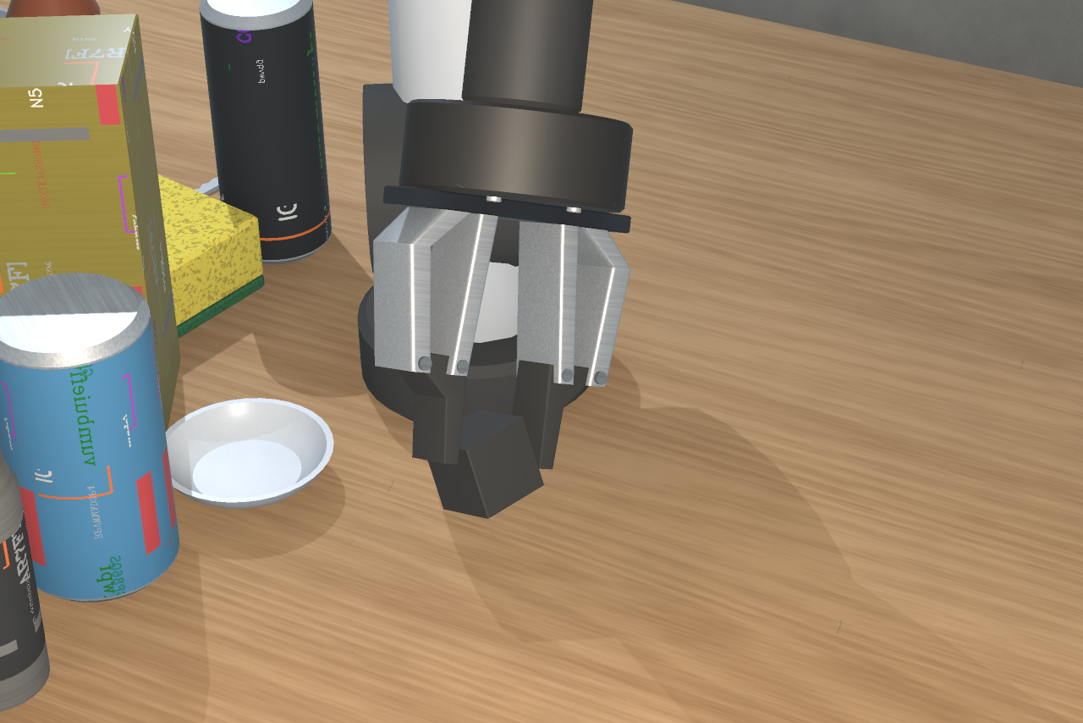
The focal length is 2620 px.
Query: Could you estimate how far the block seen at [488, 466] is from the camera? I need it in millimetres.
Result: Around 860 millimeters
Query: What depth would a depth sensor at the camera report for the point at [107, 593]? I need it in millimetres.
Result: Around 1062 millimeters
Query: Give the 3D distance separating the bowl seen at [247, 452] and the point at [107, 593]. I need it in millimetres.
Result: Around 110 millimeters
Query: Who's farther from the camera here, the point at [162, 377] or the point at [477, 294]?
Result: The point at [162, 377]
Query: Determine whether the bowl seen at [247, 452] is positioned at a distance of less than 2000 millimeters from the camera. Answer yes or no.
Result: Yes
